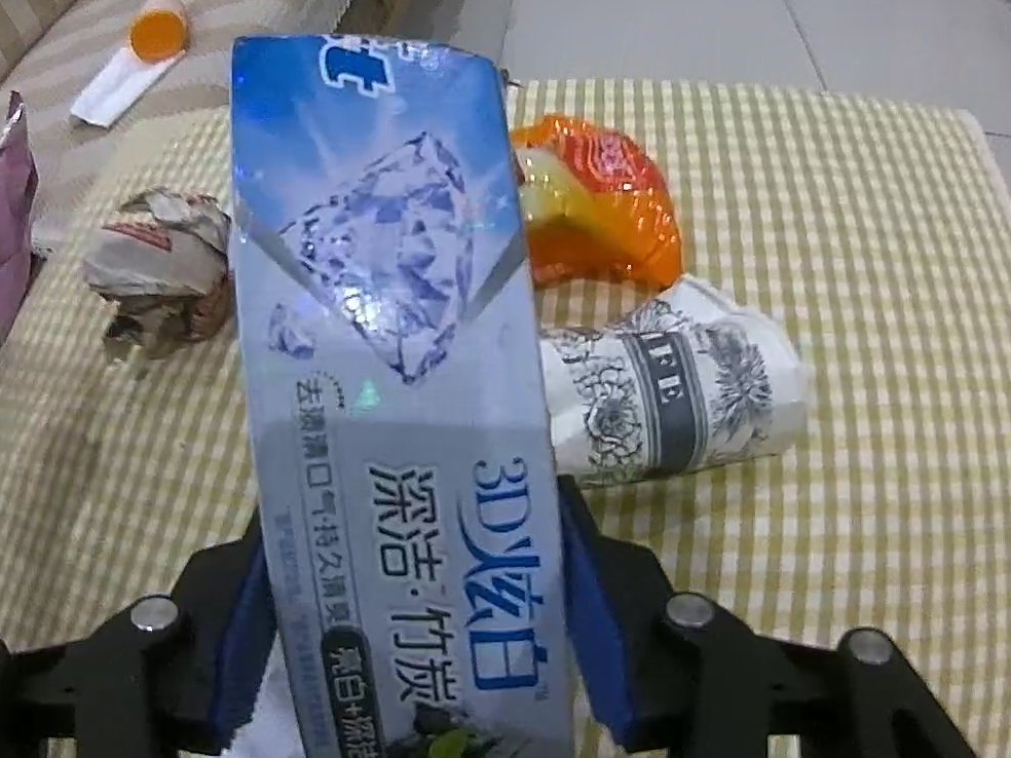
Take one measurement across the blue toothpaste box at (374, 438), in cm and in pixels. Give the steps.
True size ≈ 4.7 cm
Edges: (253, 455), (546, 415)
Size in the image = sqrt((546 - 253)^2 + (455 - 415)^2) = 296 px
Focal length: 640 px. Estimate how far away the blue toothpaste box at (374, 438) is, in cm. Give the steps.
Depth = focal length * true size / size in the image = 640 * 4.7 / 296 = 10.2 cm
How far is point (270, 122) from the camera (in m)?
0.098
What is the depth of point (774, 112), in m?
0.270
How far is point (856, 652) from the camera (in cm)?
6.2
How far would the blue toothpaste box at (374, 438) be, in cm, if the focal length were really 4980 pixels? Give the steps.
Depth = focal length * true size / size in the image = 4980 * 4.7 / 296 = 79.1 cm
